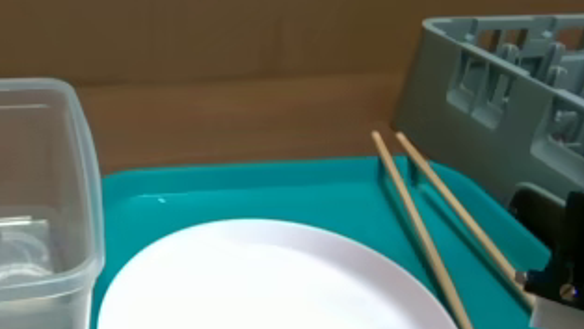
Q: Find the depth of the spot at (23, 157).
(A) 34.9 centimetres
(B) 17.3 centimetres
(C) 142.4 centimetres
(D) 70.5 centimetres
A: A
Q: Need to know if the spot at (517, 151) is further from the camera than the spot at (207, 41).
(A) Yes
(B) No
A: B
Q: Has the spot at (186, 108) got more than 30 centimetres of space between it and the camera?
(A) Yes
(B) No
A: A
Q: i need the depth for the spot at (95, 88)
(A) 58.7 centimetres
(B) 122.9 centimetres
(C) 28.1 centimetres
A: A
